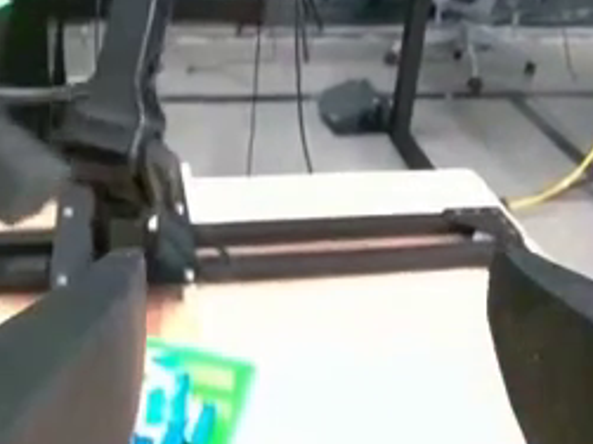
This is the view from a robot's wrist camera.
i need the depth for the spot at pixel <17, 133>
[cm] 39.7 centimetres
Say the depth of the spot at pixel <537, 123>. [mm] 3145 millimetres
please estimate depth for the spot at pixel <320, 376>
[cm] 60.5 centimetres
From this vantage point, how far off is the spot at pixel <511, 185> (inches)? 106.0 inches
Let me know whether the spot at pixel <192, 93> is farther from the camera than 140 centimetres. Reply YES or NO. YES
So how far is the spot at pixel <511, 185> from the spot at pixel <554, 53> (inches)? 56.3 inches
